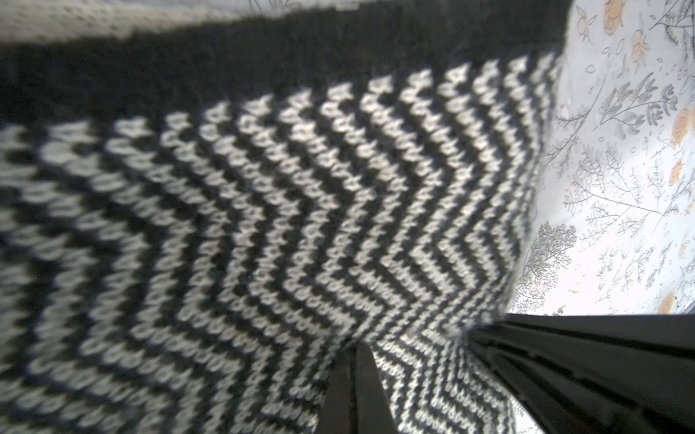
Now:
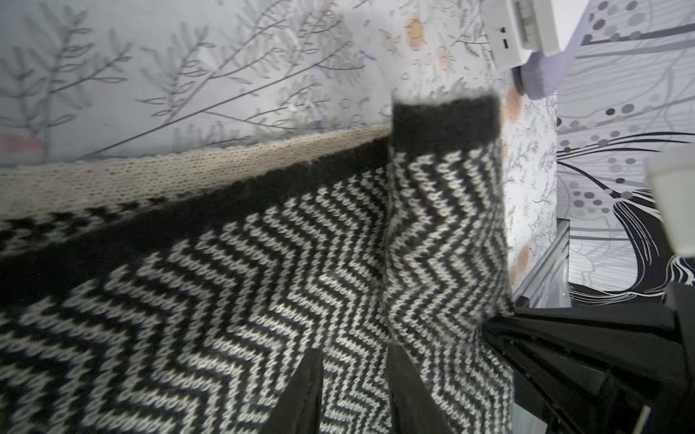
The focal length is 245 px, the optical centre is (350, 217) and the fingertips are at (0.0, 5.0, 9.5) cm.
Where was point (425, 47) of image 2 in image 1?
[620, 31]
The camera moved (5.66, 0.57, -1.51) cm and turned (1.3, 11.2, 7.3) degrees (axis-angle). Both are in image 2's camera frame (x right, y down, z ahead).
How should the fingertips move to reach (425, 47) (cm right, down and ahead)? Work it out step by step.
Same point in image 1: (620, 31)
Lens distortion: small
Without the rotation = (620, 31) rotated by (-1.3, -11.2, -7.3) degrees = (509, 43)
Disparity in x = 509 - 425 = 84 px
Pixels from centre = 509 - 350 = 159 px
Depth = (focal length × move right - pixels from centre × move ahead) / disparity = (245 × 5.66 - 159 × (-1.51)) / 84 = (1386.7 - (-240.09)) / 84 = 1626.79 / 84 = 19.4 cm
Right of the camera ≈ 5.9 cm
Down from the camera ≈ -12.7 cm
From the fingertips = (right, down, depth) - fingertips = (5.9, -12.7, 19.4) - (0.0, 5.0, 9.5) = (5.9, -17.7, 9.9) cm
Between the fingers? no
